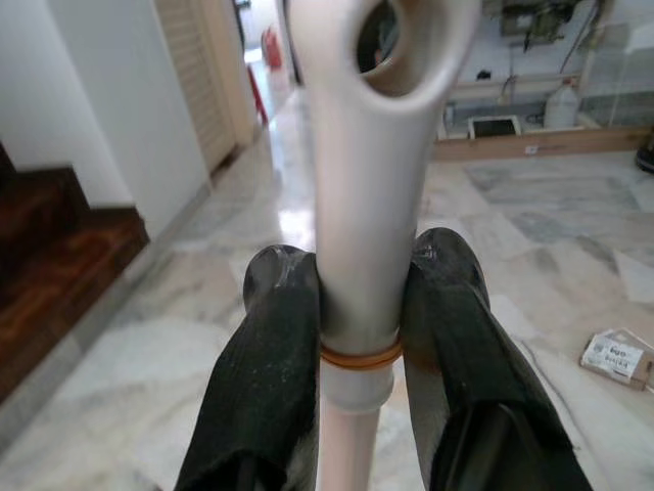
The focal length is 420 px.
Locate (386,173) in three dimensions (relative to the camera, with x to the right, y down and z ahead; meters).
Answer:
(0.009, -0.012, 0.069)

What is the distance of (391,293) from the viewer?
0.284 ft

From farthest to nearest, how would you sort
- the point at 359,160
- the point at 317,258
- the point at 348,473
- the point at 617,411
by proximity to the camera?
the point at 617,411 > the point at 348,473 > the point at 317,258 > the point at 359,160

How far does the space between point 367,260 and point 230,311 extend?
4.181 feet

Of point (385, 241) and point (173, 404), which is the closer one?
point (385, 241)

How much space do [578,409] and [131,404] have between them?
1.045 meters

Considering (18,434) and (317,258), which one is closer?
(317,258)

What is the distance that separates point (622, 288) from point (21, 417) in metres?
1.601

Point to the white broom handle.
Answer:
[368,184]

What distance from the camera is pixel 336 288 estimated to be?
0.085 meters

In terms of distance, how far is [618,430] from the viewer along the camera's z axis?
0.851m

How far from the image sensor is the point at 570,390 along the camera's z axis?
0.928 meters

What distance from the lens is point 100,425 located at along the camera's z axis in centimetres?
100.1

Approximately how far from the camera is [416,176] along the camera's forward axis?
7.3 centimetres

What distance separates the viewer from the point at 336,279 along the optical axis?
0.277 ft

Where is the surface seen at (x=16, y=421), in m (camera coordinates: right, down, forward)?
(-0.754, 0.427, 1.001)

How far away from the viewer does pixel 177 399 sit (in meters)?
1.035
